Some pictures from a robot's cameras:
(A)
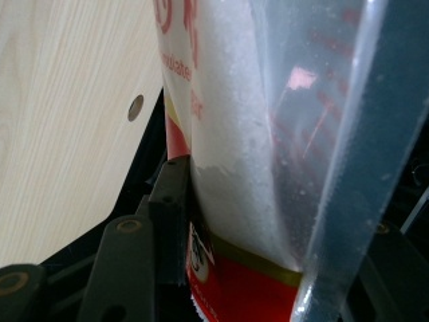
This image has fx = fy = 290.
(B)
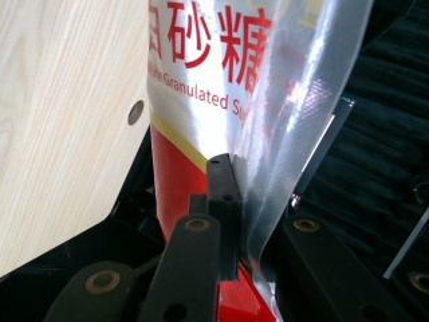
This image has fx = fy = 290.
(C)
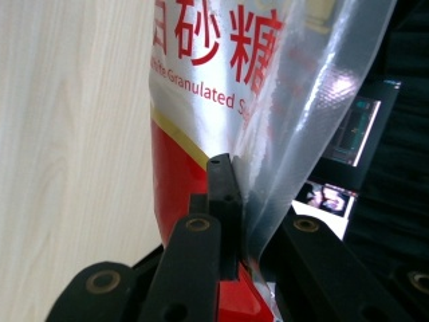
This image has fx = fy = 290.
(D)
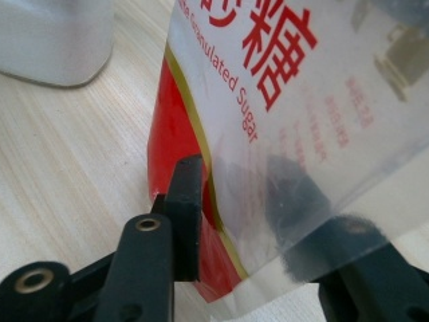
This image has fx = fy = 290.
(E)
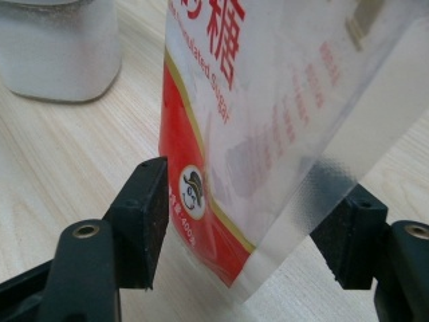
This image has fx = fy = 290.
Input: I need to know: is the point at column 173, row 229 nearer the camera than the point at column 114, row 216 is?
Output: No
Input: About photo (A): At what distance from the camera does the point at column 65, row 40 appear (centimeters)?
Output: 26.9 centimeters
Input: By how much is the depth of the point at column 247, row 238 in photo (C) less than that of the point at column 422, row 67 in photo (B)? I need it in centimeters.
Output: 201.5 centimeters
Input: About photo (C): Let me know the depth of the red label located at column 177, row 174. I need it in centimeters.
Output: 14.4 centimeters
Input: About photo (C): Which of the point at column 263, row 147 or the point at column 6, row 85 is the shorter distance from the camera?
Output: The point at column 263, row 147
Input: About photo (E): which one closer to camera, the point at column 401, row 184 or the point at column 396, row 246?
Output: The point at column 396, row 246
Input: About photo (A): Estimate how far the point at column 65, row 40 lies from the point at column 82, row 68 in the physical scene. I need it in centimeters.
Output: 4.5 centimeters
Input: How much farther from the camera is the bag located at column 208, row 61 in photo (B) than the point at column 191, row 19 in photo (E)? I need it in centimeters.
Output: 2.1 centimeters
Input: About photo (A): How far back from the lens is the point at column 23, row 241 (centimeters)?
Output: 35.5 centimeters
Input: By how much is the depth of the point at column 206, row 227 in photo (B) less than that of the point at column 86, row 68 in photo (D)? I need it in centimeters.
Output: 11.0 centimeters
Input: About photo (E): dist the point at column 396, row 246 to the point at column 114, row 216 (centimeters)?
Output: 6.5 centimeters
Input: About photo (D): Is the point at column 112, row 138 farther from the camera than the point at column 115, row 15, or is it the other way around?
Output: The point at column 115, row 15
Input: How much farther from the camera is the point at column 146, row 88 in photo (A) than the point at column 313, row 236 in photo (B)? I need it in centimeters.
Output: 43.1 centimeters
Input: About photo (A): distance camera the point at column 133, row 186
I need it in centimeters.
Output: 139.7 centimeters
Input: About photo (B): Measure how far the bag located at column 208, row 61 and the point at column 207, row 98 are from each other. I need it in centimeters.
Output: 1.5 centimeters
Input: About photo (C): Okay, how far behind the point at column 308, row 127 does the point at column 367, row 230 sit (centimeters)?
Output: 209.3 centimeters
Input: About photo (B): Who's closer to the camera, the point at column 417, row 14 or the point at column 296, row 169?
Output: The point at column 296, row 169
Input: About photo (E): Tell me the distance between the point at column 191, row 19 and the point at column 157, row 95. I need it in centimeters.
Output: 13.1 centimeters
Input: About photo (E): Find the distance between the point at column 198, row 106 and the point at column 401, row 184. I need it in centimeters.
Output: 16.4 centimeters
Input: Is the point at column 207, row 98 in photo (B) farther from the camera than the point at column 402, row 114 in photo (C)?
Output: No
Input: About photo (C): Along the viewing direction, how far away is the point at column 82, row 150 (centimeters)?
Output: 31.2 centimeters
